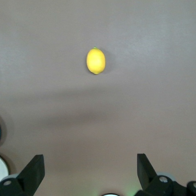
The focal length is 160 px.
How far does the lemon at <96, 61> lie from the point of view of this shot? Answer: 52.7 centimetres
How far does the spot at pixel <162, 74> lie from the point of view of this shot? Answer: 56.6 centimetres
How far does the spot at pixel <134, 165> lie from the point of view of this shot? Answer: 64.3 centimetres
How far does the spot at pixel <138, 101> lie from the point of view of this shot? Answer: 59.2 centimetres
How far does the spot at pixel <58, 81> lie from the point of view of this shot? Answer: 60.6 centimetres
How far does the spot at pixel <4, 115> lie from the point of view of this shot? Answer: 65.3 centimetres
